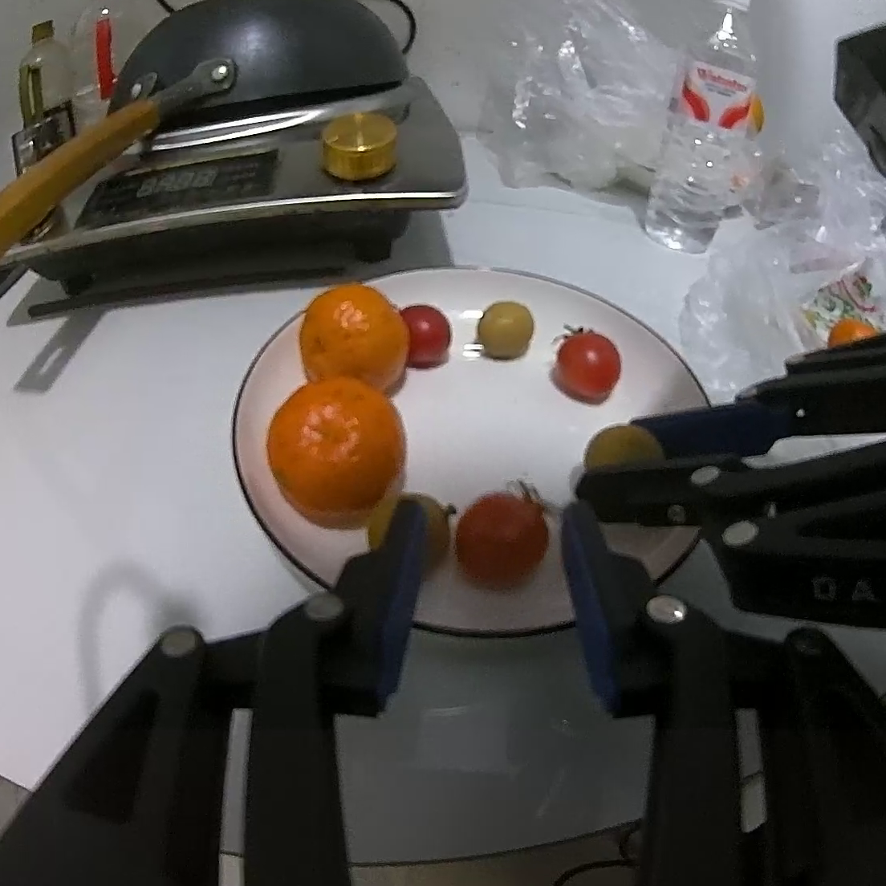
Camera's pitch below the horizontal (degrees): 48
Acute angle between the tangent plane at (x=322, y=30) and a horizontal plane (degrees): 50
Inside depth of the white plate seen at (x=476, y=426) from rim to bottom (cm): 2.5
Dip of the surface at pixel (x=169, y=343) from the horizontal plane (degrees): 0
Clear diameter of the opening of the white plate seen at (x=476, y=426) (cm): 16.4
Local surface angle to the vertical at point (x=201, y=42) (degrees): 45
